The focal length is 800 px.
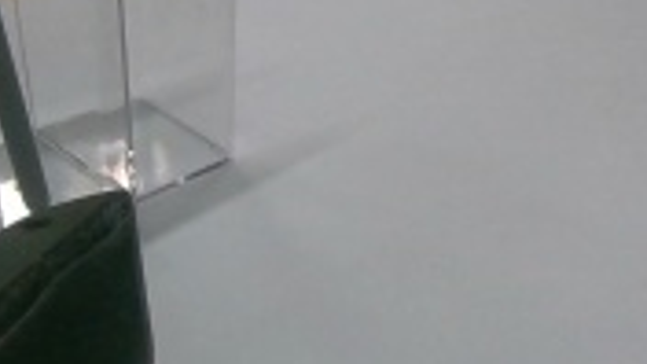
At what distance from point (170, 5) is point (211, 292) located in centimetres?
8.3

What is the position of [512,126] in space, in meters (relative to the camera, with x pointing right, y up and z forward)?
(0.080, 0.023, 0.326)

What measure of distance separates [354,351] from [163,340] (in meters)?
0.05

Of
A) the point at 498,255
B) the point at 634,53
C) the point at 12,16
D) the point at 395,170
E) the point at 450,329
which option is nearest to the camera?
the point at 12,16

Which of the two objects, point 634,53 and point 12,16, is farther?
point 634,53

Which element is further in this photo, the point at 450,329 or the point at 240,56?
the point at 240,56

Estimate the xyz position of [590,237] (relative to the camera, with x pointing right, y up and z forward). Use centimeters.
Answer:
(9.3, -1.9, 26.8)

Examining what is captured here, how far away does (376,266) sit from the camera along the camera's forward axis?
24.9 cm

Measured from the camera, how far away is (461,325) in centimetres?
23.0

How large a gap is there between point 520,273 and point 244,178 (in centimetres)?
10.1

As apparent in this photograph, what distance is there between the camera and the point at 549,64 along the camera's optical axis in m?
0.38

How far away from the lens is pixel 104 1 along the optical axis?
224mm

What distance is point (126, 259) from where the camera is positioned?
3.39 inches

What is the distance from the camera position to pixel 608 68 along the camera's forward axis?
0.38m

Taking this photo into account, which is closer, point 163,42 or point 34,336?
point 34,336

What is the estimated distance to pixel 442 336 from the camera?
22.6cm

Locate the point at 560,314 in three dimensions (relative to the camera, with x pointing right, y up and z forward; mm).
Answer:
(72, -40, 235)

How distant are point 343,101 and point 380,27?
0.08 metres

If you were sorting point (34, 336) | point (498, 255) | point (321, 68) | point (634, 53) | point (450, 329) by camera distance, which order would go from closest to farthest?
point (34, 336)
point (450, 329)
point (498, 255)
point (321, 68)
point (634, 53)

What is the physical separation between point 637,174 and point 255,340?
169mm

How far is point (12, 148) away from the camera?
8.82 inches

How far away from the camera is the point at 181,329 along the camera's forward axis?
0.23 meters

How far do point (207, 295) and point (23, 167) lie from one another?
0.06 meters
